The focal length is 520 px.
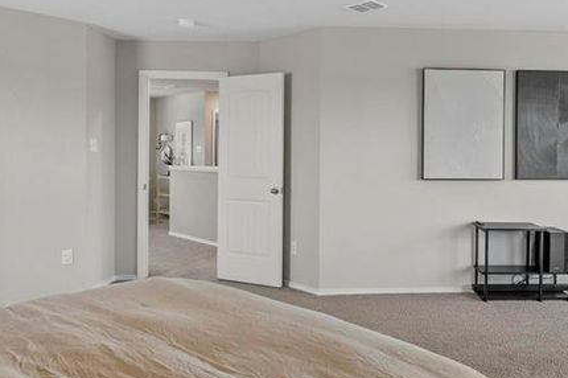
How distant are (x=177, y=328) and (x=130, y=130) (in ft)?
13.5

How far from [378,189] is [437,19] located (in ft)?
5.21

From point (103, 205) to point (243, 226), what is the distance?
132 cm

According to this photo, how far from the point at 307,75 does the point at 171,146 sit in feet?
16.3

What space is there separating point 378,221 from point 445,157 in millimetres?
847

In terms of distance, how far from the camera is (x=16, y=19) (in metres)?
4.45

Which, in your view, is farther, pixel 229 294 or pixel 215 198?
pixel 215 198

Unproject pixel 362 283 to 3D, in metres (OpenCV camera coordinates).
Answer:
(0.75, 0.85, 4.77)

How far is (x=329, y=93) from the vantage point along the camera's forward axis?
4716 millimetres

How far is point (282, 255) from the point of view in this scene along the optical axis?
5.08 meters

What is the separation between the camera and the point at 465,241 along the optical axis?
15.4 ft

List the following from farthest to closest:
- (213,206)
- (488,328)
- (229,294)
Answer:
1. (213,206)
2. (488,328)
3. (229,294)

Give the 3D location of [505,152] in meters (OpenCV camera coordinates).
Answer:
(2.07, -0.34, 4.61)

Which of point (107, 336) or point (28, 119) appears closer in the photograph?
point (107, 336)

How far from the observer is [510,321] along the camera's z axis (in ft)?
12.5

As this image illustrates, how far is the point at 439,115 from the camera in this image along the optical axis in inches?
181

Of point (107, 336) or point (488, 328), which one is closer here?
point (107, 336)

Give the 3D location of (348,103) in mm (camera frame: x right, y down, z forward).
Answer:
(611, -783, 4704)

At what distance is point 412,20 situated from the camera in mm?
4317

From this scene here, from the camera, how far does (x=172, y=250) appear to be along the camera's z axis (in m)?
7.21

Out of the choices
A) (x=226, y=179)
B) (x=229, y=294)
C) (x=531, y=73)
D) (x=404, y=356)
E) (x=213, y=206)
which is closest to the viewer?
(x=404, y=356)

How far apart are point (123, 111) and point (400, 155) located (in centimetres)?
280

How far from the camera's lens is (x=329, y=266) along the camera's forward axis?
189 inches
